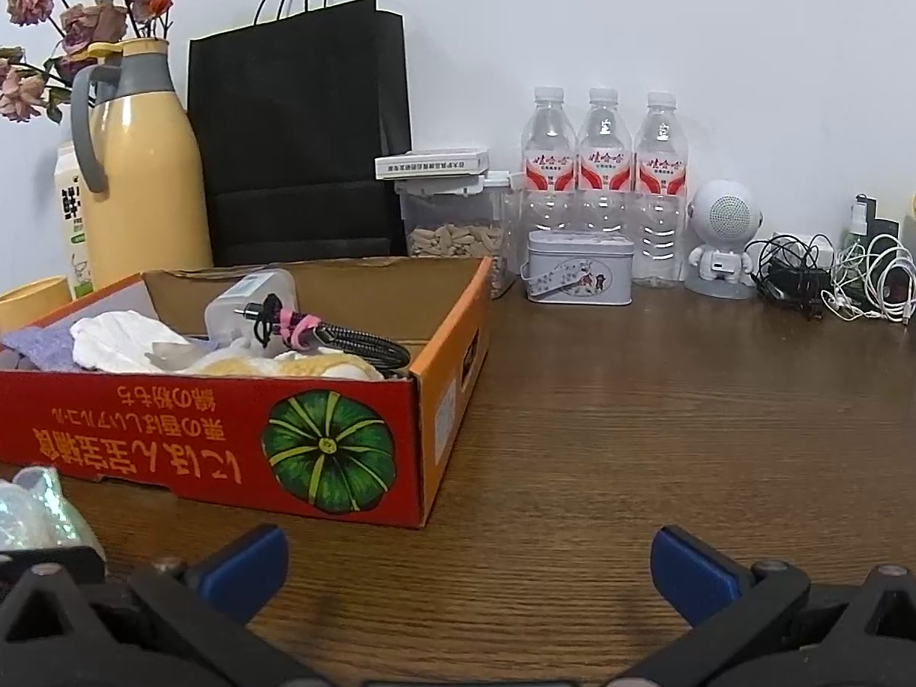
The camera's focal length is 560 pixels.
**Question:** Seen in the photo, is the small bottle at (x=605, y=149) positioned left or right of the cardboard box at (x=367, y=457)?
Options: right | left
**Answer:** right

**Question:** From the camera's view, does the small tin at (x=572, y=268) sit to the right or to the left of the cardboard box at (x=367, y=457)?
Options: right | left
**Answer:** right

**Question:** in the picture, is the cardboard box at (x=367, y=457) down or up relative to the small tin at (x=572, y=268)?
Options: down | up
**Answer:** down

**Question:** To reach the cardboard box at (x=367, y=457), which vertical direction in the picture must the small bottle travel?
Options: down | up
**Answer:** down

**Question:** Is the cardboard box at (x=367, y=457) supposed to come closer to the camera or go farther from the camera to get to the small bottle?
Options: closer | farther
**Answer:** farther

